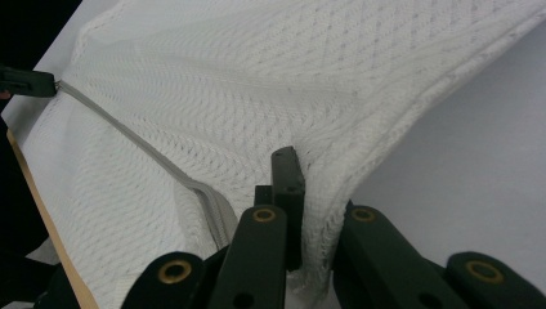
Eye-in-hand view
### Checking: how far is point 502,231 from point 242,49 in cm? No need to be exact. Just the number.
17

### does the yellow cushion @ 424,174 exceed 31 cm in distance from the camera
not in frame

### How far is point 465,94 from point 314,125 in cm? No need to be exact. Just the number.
6

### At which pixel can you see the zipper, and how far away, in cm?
131,135, 22 cm

